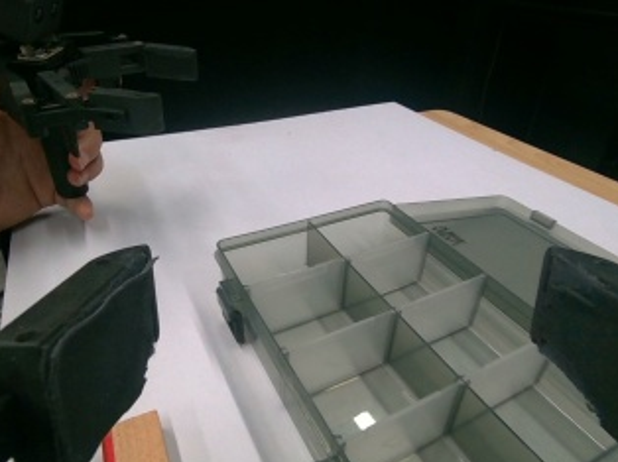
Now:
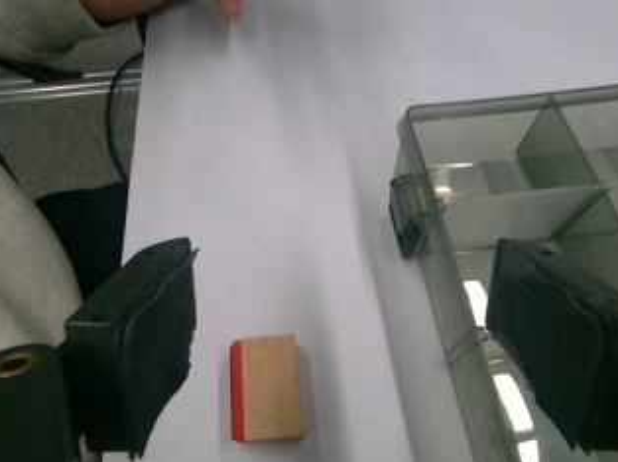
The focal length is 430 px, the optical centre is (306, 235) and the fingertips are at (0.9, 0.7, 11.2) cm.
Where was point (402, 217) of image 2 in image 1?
[227, 308]
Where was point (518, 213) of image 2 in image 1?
[305, 289]
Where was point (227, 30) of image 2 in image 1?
[83, 228]
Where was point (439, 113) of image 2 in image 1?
[240, 242]
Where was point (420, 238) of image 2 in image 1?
[243, 320]
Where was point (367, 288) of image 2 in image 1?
[215, 373]
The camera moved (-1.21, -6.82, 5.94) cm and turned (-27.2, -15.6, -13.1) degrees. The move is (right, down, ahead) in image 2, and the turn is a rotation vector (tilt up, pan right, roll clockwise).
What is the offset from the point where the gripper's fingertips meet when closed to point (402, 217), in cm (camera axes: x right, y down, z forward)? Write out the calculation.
In image 1: (227, 308)
Lens distortion: small
Without the rotation = (227, 308) rotated by (27.2, 15.6, 13.1) degrees = (355, 93)
Parallax in y = 93 - 217 = -124 px
Pixels from centre = 93 - 235 = -142 px
Depth = (focal length · move down - pixels from centre · move ahead) / parallax = (430 · (-6.82) - (-142) · 5.94) / (-124) = (-2932.6 - (-843.48)) / (-124) = -2089.12 / (-124) = 16.8 cm
Right of the camera = (x - centre x) · depth / focal length = (402 - 306) · 16.8 / 430 = 3.8 cm
Down from the camera = (y - centre y) · depth / focal length = (217 - 235) · 16.8 / 430 = -0.7 cm
Offset = (right, down, depth) - fingertips = (3.8, -0.7, 16.8) - (0.9, 0.7, 11.2) = (2.9, -1.4, 5.6) cm
Between the fingers? no
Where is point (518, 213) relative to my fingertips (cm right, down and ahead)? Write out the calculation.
In image 1: (305, 289)
Lens distortion: small
Without the rotation = (305, 289) rotated by (27.2, 15.6, 13.1) degrees = (441, 90)
Parallax in y = 90 - 213 = -123 px
Pixels from centre = 90 - 235 = -145 px
Depth = (focal length · move down - pixels from centre · move ahead) / parallax = (430 · (-6.82) - (-145) · 5.94) / (-123) = (-2932.6 - (-861.3)) / (-123) = -2071.3 / (-123) = 16.8 cm
Right of the camera = (x - centre x) · depth / focal length = (518 - 306) · 16.8 / 430 = 8.3 cm
Down from the camera = (y - centre y) · depth / focal length = (213 - 235) · 16.8 / 430 = -0.9 cm
Offset = (right, down, depth) - fingertips = (8.3, -0.9, 16.8) - (0.9, 0.7, 11.2) = (7.4, -1.6, 5.6) cm
Between the fingers? no
